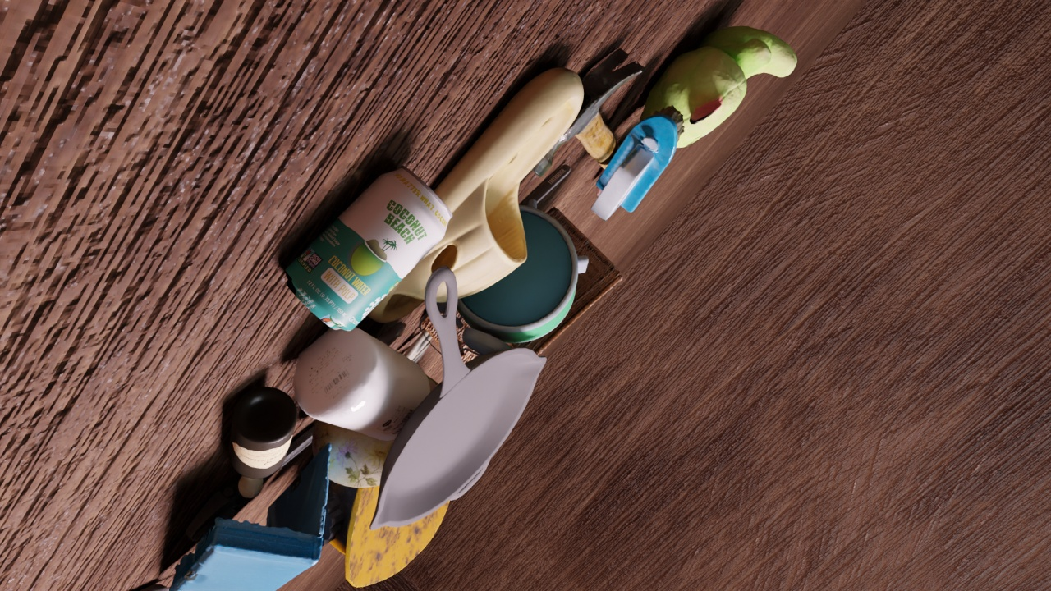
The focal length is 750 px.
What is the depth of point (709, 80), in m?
0.833
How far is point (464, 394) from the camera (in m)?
0.604
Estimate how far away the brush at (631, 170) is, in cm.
83.0
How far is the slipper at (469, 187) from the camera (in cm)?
59.7
